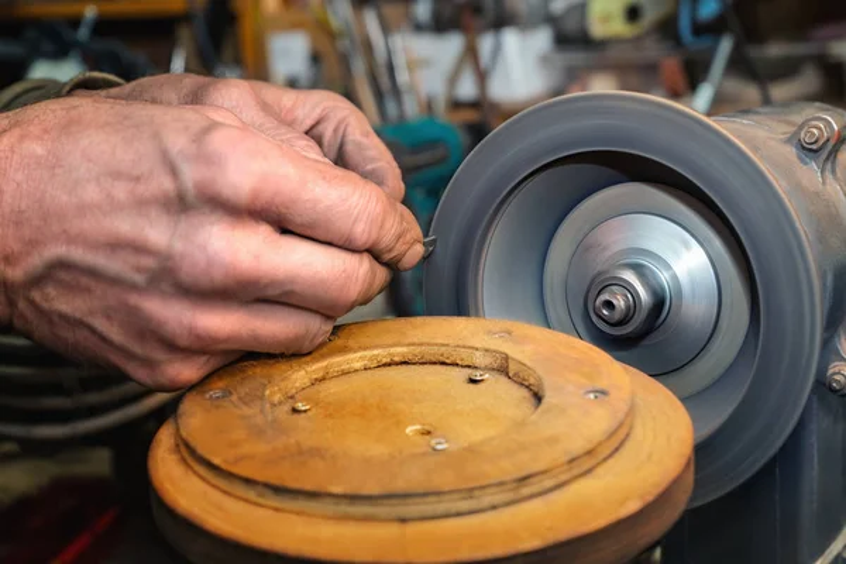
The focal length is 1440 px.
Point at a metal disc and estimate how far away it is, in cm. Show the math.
Location: (678, 160)
Endpoints: (484, 143), (811, 371)
Size in pixels = sqrt((811 - 484)^2 + (371 - 143)^2) = 399 px
True size ≈ 15.5 cm
Depth = focal length * true size / size in pixels = 1440 * 15.5 / 399 = 55.9 cm
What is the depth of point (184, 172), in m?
0.481
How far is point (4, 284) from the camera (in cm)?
52.3
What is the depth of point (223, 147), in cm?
47.8
